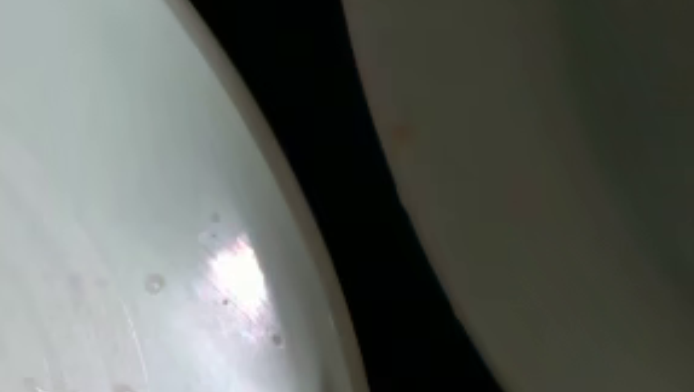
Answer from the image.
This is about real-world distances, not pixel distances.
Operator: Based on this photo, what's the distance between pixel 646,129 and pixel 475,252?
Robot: A string stretched from pixel 646,129 to pixel 475,252 would measure 0.023 metres.
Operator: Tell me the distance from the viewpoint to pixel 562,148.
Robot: Relative to the camera, pixel 562,148 sits at a depth of 0.084 metres.
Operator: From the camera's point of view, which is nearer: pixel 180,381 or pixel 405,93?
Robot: Measured from the camera, the closer of pixel 180,381 and pixel 405,93 is pixel 405,93.
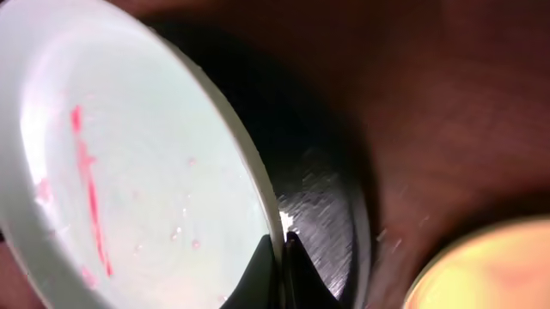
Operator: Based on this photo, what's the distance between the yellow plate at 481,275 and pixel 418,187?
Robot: A string stretched from the yellow plate at 481,275 to pixel 418,187 would measure 0.064 metres.
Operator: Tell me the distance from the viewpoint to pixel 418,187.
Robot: Relative to the camera, pixel 418,187 sits at a depth of 0.189 metres.
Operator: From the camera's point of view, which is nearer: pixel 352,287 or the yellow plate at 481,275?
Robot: Measured from the camera, the closer of pixel 352,287 and the yellow plate at 481,275 is the yellow plate at 481,275.
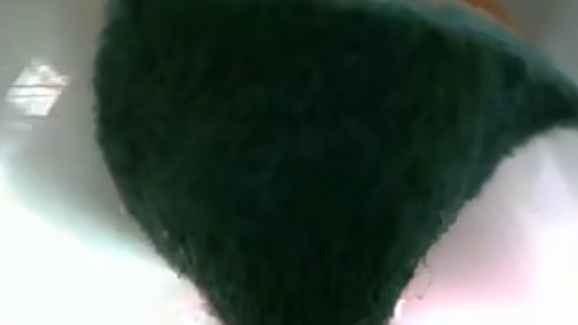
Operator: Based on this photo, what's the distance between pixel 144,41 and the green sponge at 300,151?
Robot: A string stretched from pixel 144,41 to the green sponge at 300,151 would measure 0.023 metres.
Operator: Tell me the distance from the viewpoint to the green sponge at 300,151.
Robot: Relative to the camera, the green sponge at 300,151 sits at a depth of 0.069 metres.
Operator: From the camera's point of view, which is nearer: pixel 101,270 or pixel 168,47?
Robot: Measured from the camera, the closer of pixel 101,270 and pixel 168,47 is pixel 168,47.
